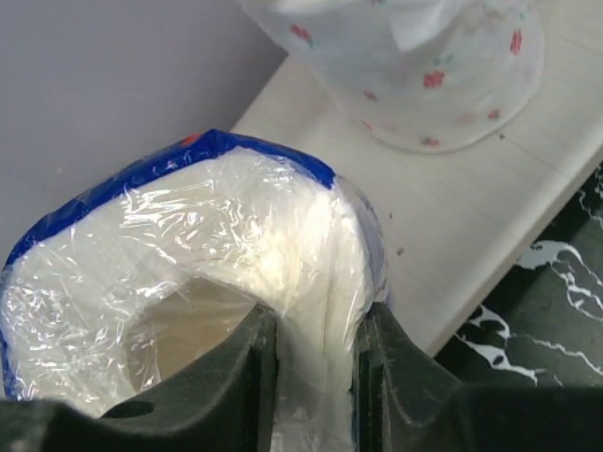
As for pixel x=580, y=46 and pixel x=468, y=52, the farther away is pixel x=580, y=46.
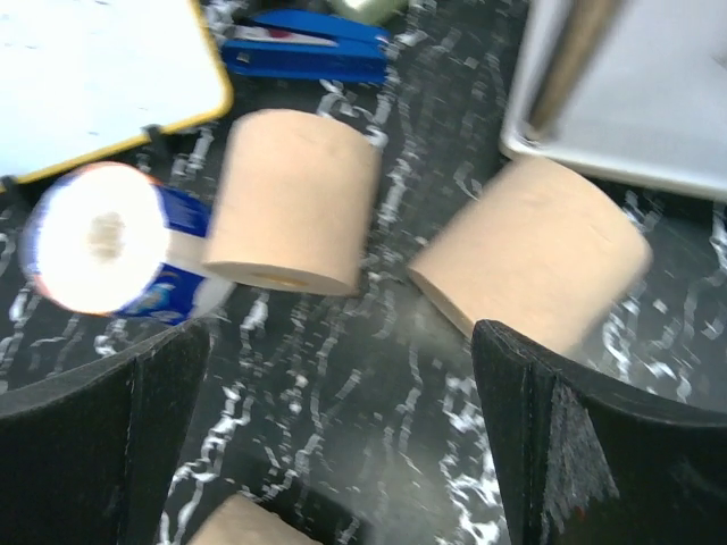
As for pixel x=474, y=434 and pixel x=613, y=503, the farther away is pixel x=474, y=434.
